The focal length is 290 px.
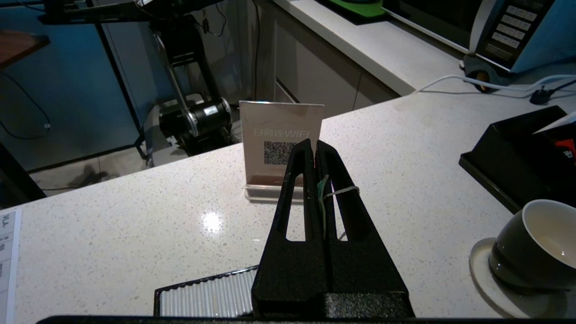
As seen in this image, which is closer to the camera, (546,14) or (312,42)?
(546,14)

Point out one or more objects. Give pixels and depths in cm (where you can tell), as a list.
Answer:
- thin white string [342,191]
- QR sign [281,144]: 39.2 cm

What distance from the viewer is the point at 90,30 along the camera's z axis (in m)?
1.300

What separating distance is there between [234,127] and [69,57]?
0.804 metres

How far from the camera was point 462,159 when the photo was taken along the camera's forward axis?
0.502m

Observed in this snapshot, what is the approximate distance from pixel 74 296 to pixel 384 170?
0.460 metres

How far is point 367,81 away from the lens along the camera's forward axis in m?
0.855

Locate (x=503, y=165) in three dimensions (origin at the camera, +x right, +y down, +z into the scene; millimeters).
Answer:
(325, -1, 443)

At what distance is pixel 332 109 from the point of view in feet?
3.558

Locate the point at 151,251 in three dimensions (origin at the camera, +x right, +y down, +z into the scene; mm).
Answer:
(-178, 110, 376)

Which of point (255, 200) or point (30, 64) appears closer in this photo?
point (255, 200)

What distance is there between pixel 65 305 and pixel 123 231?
0.329 feet

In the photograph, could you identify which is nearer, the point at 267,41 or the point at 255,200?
the point at 255,200

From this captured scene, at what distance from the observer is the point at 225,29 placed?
1592 millimetres

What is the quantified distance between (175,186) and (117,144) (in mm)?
1517

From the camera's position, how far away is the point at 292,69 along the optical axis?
1.276 m

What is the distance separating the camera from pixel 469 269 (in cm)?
38.0

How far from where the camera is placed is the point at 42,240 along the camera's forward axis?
0.378 m
